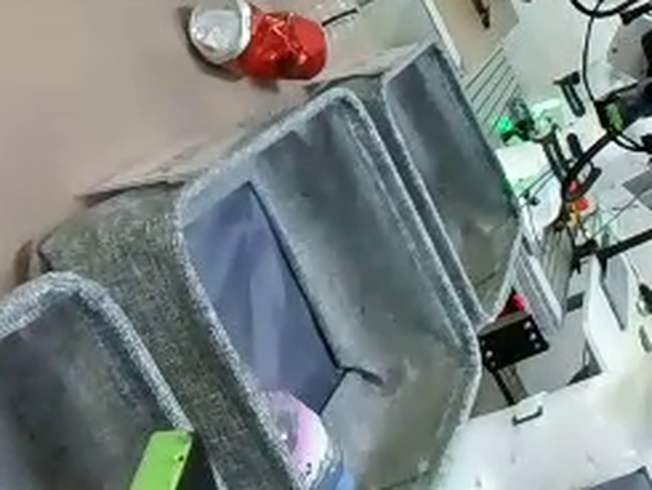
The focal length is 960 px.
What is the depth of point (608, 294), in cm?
259.6
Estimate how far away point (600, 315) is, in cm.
241.7
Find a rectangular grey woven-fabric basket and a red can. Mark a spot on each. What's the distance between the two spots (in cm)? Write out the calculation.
Rectangular grey woven-fabric basket: at (318, 169), depth ≈ 66.9 cm
Red can: at (235, 35), depth ≈ 66.5 cm
Gap in the image plane ≈ 11.0 cm
Depth gap = 66.9 - 66.5 = 0.4 cm
Total distance = √(gap in the image plane² + depth gap²) = √(11.0² + 0.4²) = 11.0 cm
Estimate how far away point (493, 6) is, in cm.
261.1
